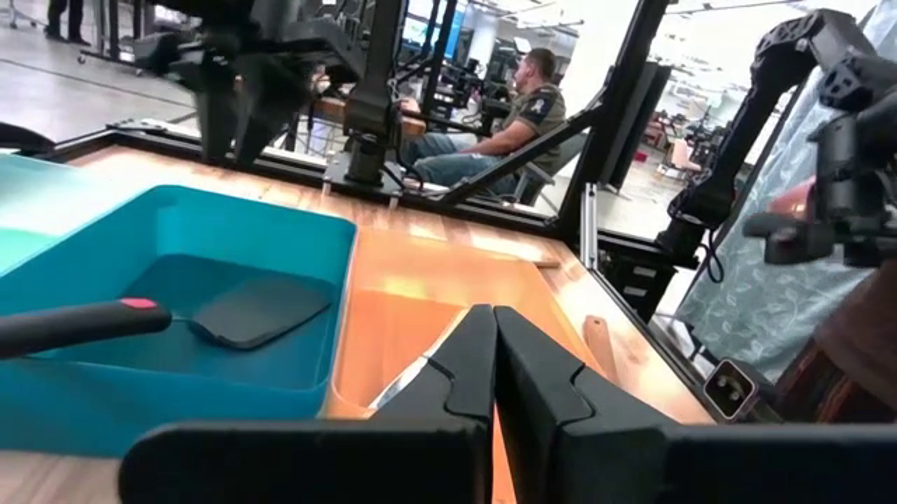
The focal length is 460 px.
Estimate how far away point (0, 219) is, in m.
0.43
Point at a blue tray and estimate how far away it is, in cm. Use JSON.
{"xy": [185, 242], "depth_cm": 44.9}
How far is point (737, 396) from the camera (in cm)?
42.1
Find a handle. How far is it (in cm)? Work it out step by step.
Position in the image: (58, 328)
Edges: (80, 306), (87, 342)
Span in pixels = sqrt((87 - 80)**2 + (342 - 306)**2) = 37 px
True span ~ 1.9 cm
Depth = focal length * true span / span in pixels = 460 * 1.9 / 37 = 23.6 cm
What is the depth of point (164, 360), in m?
0.32
